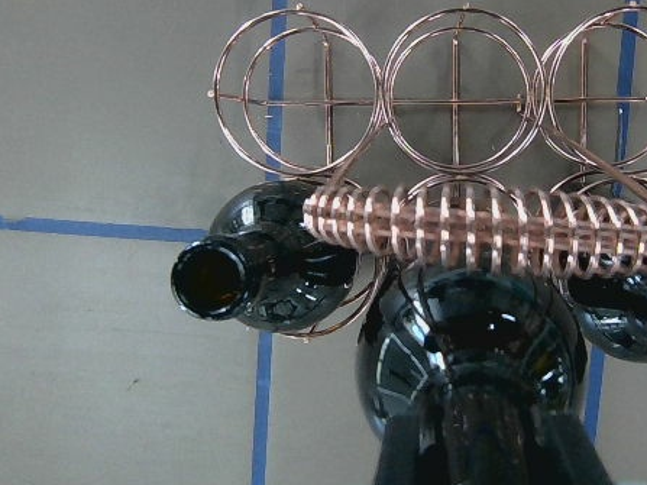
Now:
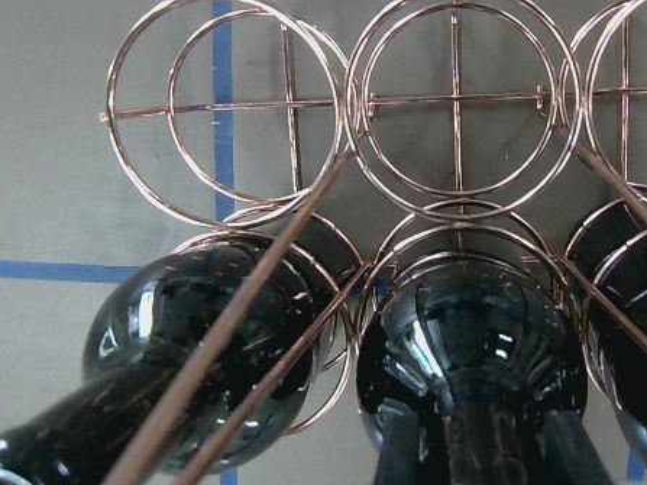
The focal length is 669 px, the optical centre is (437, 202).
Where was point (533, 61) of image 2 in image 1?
[514, 75]
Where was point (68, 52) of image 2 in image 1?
[157, 59]
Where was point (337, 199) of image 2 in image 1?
[361, 175]
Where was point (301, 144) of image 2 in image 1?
[334, 134]
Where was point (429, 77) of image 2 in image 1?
[435, 85]
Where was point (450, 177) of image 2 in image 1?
[450, 159]
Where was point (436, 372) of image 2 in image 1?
moved
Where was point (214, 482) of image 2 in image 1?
[250, 411]
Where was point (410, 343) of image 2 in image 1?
moved
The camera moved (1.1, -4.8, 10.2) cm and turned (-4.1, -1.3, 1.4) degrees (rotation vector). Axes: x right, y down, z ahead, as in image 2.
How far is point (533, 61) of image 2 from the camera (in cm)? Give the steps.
Match in image 1: (514, 75)
Lens distortion: small
Without the rotation = (514, 75) rotated by (4.1, 1.3, -1.4) degrees = (527, 22)
Parallax in y = 22 − 61 = -39 px
Pixels from centre = 22 − 202 = -180 px
Depth = (focal length × move down − pixels from centre × move ahead) ÷ parallax = (669 × (-4.8) − (-180) × 10.2) ÷ (-39) = (-3211.2 − (-1836)) ÷ (-39) = -1375.2 ÷ (-39) = 35.3 cm
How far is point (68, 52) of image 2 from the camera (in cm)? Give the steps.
Match in image 1: (157, 59)
Lens distortion: small
Without the rotation = (157, 59) rotated by (4.1, 1.3, -1.4) degrees = (166, 16)
Parallax in x = 166 − 68 = 98 px
Pixels from centre = 166 − 437 = -271 px
Depth = (focal length × move right − pixels from centre × move ahead) ÷ parallax = (669 × 1.1 − (-271) × 10.2) ÷ 98 = (735.9 − (-2764.2)) ÷ 98 = 3500.1 ÷ 98 = 35.7 cm
